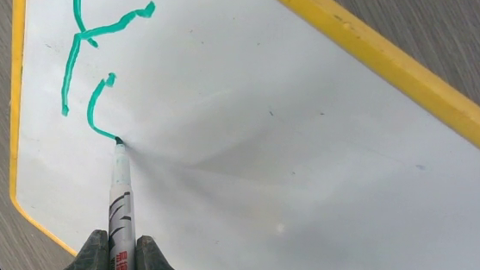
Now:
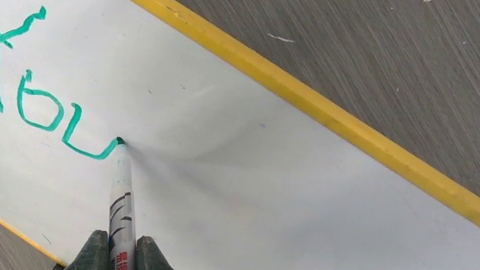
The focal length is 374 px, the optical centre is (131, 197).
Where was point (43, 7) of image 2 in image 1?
[152, 3]
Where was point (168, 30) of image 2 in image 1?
[326, 42]
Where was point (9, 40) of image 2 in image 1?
[94, 38]
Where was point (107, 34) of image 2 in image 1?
[236, 39]
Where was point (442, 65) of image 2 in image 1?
out of view
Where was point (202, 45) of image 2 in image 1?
[370, 63]
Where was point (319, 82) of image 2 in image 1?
hidden
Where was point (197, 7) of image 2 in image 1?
hidden
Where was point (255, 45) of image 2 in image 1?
hidden
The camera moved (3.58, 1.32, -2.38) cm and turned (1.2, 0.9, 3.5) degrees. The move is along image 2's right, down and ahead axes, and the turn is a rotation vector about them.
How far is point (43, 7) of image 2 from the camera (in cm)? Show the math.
Match in image 1: (152, 3)
Lens distortion: small
With the camera's turn undone = (152, 3) rotated by (-1.2, -0.9, -3.5) degrees = (134, 12)
Disparity in x = 134 - 43 = 91 px
Pixels from centre = 134 - 131 = 3 px
Depth = (focal length * move right - pixels from centre * move ahead) / disparity = (374 * 3.58 - 3 * (-2.38)) / 91 = (1338.92 - (-7.14)) / 91 = 1346.06 / 91 = 14.8 cm
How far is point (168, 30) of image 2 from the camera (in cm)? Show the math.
Match in image 1: (326, 42)
Lens distortion: small
With the camera's turn undone = (326, 42) rotated by (-1.2, -0.9, -3.5) degrees = (308, 41)
Disparity in x = 308 - 168 = 140 px
Pixels from centre = 308 - 131 = 177 px
Depth = (focal length * move right - pixels from centre * move ahead) / disparity = (374 * 3.58 - 177 * (-2.38)) / 140 = (1338.92 - (-421.26)) / 140 = 1760.18 / 140 = 12.6 cm
